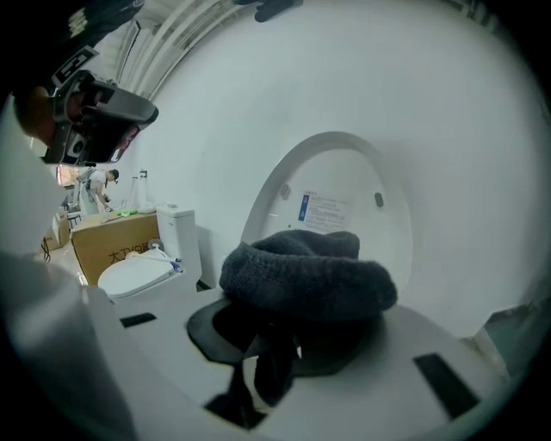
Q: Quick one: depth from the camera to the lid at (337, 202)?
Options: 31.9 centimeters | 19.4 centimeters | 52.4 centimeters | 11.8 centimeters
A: 31.9 centimeters
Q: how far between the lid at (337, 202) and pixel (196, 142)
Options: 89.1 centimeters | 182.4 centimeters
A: 89.1 centimeters
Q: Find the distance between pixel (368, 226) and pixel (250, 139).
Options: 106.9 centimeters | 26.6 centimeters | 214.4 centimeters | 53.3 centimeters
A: 53.3 centimeters
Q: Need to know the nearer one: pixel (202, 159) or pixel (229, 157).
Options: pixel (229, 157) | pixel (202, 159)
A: pixel (229, 157)
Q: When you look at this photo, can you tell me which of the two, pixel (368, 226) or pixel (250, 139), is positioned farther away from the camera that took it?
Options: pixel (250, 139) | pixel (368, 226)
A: pixel (250, 139)
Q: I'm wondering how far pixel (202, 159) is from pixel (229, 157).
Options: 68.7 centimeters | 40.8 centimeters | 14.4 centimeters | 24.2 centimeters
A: 24.2 centimeters
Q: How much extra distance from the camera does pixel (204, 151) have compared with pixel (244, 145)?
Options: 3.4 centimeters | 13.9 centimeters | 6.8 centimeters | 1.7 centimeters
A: 13.9 centimeters
